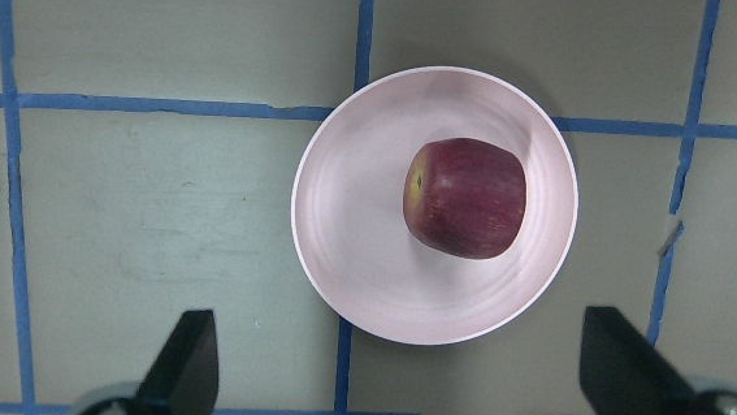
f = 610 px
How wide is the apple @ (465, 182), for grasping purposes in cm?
Probably around 7.8 cm.
